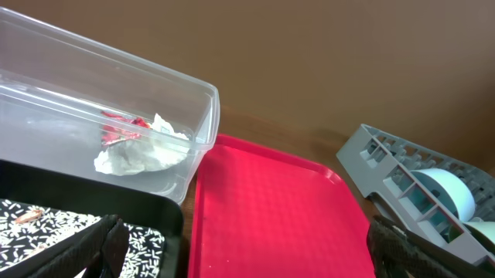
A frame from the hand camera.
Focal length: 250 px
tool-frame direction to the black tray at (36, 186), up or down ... down
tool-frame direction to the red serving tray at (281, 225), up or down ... down
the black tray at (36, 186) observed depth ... 23.5 centimetres
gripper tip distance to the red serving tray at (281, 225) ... 27.4 centimetres
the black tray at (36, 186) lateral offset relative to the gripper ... left: 19.9 centimetres
